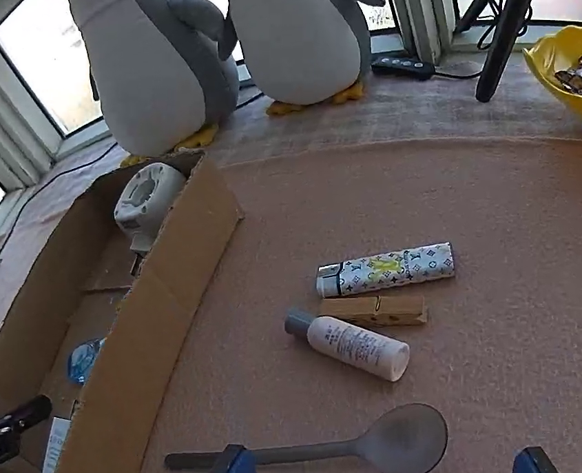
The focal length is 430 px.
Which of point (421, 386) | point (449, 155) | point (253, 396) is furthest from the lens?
point (449, 155)

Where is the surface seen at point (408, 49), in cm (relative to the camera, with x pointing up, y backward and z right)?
(21.2, -42.7, 11.4)

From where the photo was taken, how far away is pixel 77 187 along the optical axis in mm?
583

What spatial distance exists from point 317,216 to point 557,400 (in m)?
0.198

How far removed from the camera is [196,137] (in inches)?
18.55

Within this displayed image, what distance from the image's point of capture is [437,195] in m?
0.273

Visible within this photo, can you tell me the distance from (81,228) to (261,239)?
0.629 feet

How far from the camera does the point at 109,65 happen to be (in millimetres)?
423

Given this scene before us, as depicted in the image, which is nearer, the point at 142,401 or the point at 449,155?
the point at 142,401

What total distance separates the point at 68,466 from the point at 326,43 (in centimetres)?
37.6

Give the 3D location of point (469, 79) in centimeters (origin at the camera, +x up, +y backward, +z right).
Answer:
(15.9, -36.7, 15.9)

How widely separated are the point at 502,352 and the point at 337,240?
0.425 feet

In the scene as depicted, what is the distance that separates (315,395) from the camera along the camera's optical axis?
0.210 meters

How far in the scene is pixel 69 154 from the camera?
28.04 inches

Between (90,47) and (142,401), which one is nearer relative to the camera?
(142,401)

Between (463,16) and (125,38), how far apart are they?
0.344 m

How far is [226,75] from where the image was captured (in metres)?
0.451

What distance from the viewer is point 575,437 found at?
0.462 feet

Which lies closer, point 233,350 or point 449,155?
point 233,350

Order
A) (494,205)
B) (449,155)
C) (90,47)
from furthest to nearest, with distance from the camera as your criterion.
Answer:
(90,47) > (449,155) > (494,205)

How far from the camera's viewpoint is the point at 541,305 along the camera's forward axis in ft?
0.628

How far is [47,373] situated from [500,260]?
0.365m

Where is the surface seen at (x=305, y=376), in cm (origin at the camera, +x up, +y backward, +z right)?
(-7.4, -22.0, 0.7)
